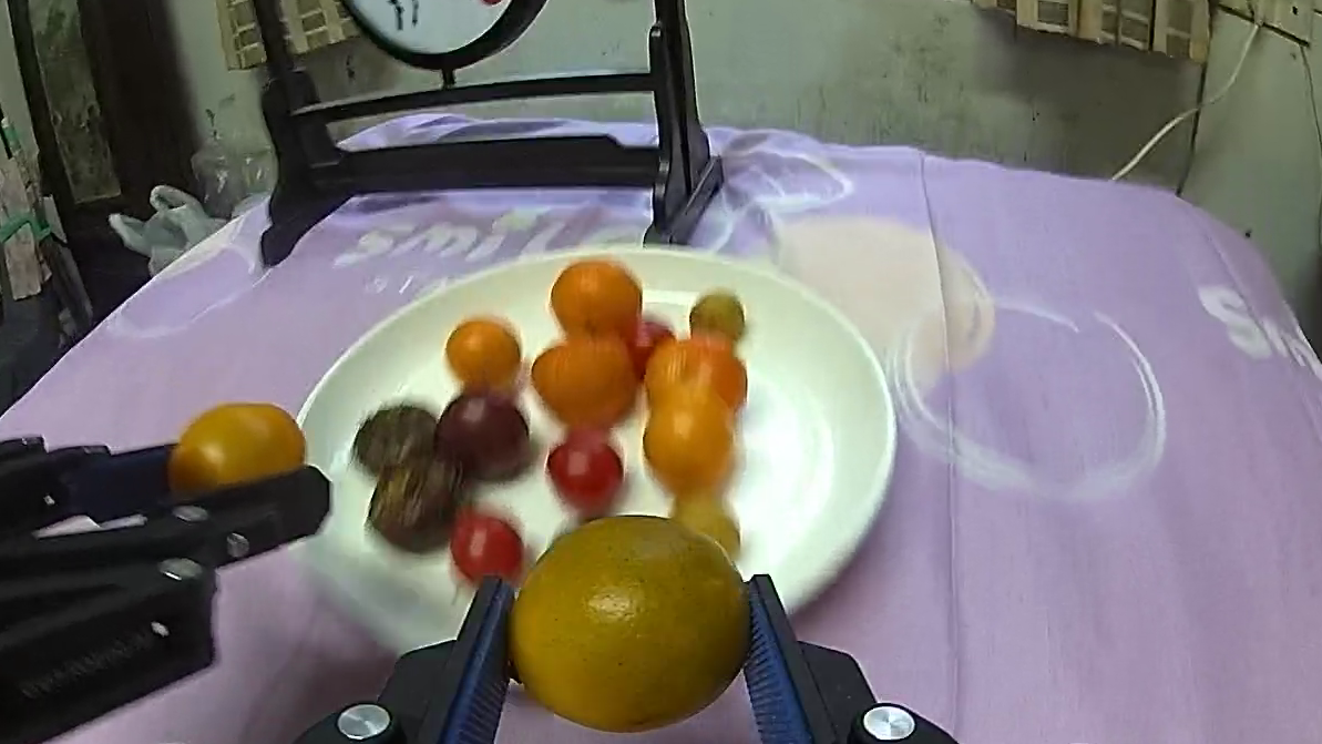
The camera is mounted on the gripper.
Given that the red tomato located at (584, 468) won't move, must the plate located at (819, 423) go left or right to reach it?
left
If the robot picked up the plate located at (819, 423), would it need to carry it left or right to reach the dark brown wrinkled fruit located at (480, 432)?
left
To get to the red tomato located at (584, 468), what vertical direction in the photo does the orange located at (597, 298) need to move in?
down
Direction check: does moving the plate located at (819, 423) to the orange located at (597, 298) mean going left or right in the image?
left
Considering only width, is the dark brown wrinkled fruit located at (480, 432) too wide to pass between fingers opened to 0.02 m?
yes
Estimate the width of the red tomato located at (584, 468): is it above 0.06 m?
no
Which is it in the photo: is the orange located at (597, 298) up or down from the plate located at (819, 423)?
up
